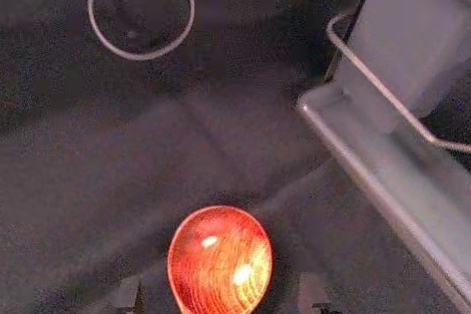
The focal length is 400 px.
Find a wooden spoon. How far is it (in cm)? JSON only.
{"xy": [219, 257], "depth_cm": 24.3}
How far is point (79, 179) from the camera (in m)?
0.284
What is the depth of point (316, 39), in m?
0.363
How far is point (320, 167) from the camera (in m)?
0.293
